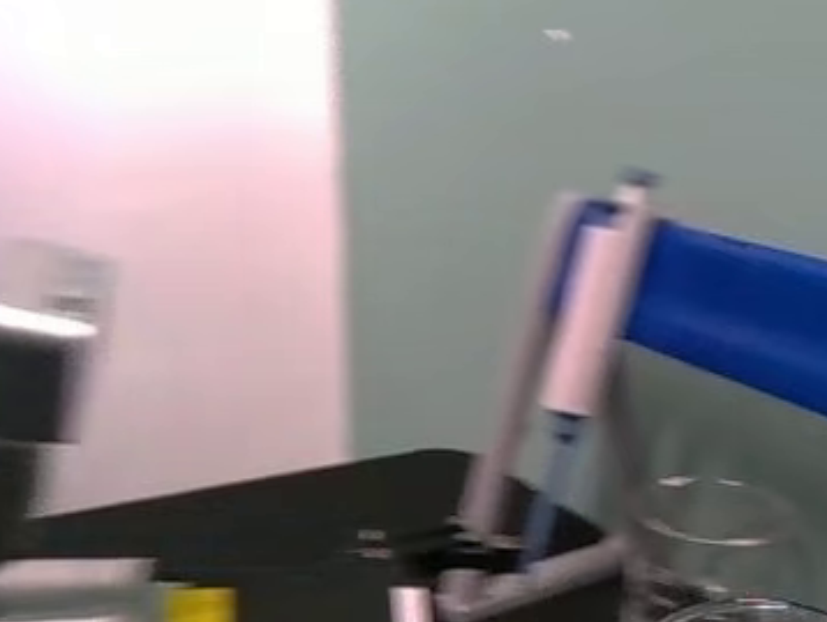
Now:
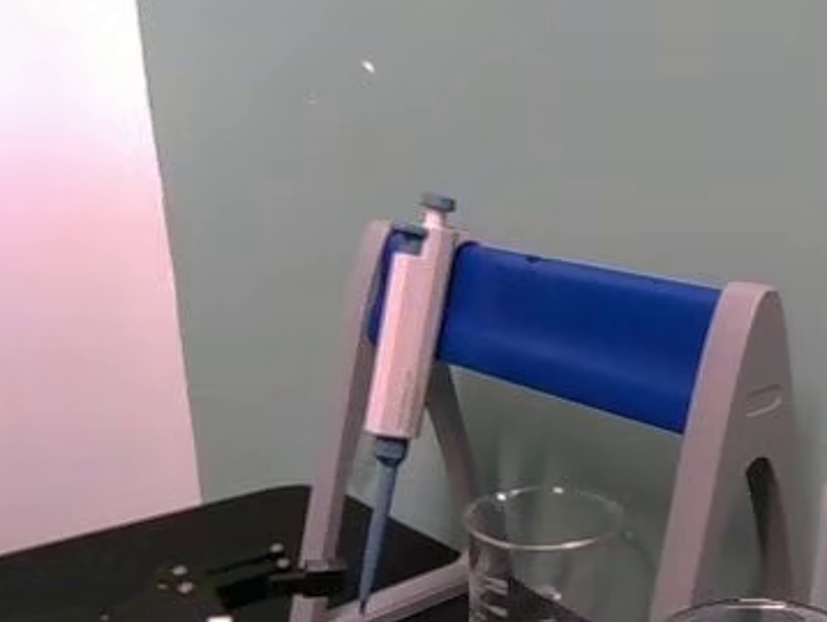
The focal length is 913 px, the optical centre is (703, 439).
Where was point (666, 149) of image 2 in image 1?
out of view
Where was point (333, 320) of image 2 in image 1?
[500, 289]
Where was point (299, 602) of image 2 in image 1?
[458, 570]
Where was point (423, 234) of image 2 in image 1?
[621, 208]
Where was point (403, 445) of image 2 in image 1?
[581, 424]
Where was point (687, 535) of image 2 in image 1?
out of view
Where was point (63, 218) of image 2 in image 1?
[252, 174]
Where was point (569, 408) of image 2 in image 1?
[740, 397]
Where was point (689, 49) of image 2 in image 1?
out of view
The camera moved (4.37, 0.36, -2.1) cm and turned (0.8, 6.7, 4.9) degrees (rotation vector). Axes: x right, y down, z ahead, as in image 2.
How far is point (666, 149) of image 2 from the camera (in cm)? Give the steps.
Same point in image 1: out of view, so can't triangulate
Depth ≈ 52.4 cm
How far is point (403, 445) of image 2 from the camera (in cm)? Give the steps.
Same point in image 1: (581, 424)
Lens distortion: small
With the camera's turn undone = (581, 424) rotated by (-0.8, -6.7, -4.9) degrees = (470, 452)
Disparity in x = 470 - 403 = 67 px
Pixels from centre = 470 - 703 = -233 px
Depth = (focal length × move right - pixels from centre × move ahead) / disparity = (913 × 4.37 - (-233) × (-2.1)) / 67 = (3989.81 - 489.3) / 67 = 3500.51 / 67 = 52.2 cm
